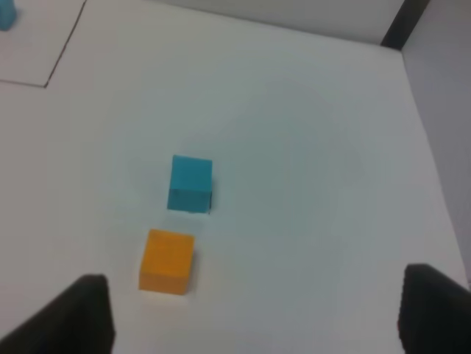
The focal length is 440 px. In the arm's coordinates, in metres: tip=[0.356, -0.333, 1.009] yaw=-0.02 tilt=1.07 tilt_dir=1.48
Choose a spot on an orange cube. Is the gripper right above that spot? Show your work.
Orange cube: pixel (167, 260)
Going straight down, the gripper lands: below the picture
Gap right in the picture ≈ -0.033 m
Gap up in the picture ≈ 0.130 m
Picture right, in the arm's axes = (cos(yaw), sin(yaw)) = (cos(-0.02), sin(-0.02)) = (1.000, -0.020)
Picture up, in the arm's axes = (-sin(yaw), cos(yaw)) = (0.020, 1.000)
Move = gap right * picture right + gap up * picture up = -0.033 * (1.000, -0.020) + 0.130 * (0.020, 1.000) = (-0.030, 0.131) m
New position = tip + move = (0.356, -0.333) + (-0.030, 0.131) = (0.326, -0.202) m
Distance to move = sqrt((-0.030)^2 + 0.131^2) = 0.134 m
Lined up (within 0.02 m)? 0.134 >= 0.02, so no
